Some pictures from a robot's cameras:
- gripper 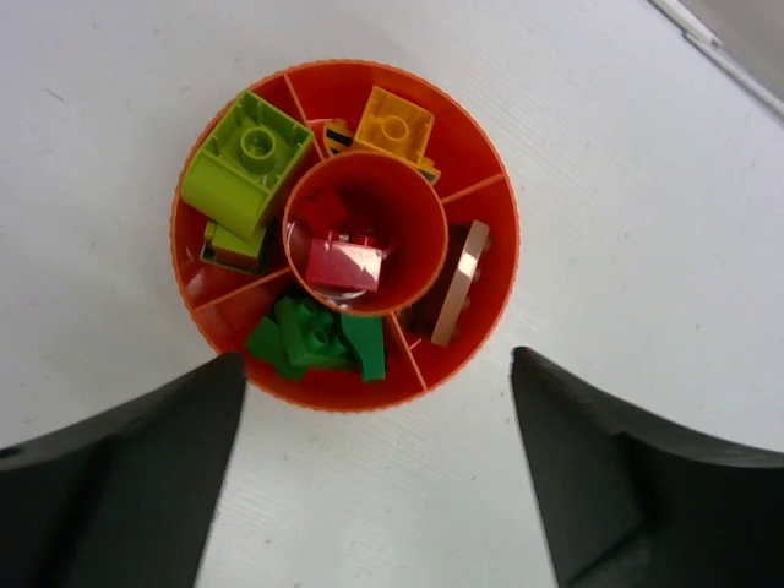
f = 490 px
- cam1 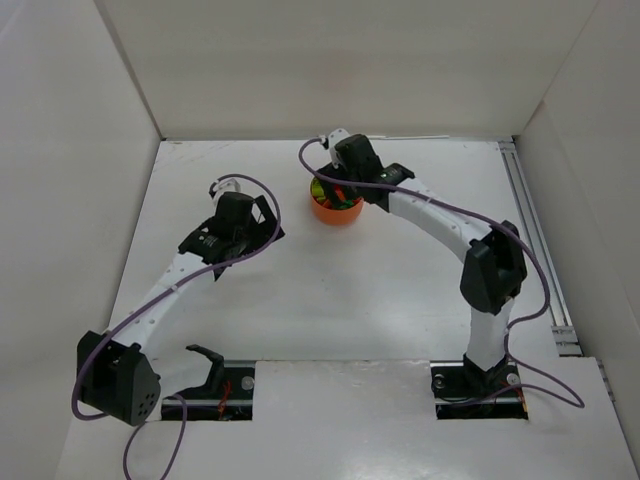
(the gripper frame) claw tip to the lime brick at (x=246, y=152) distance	0.094m.
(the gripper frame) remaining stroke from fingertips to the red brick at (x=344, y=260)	0.060m.
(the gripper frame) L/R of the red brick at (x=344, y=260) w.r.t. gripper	Left.
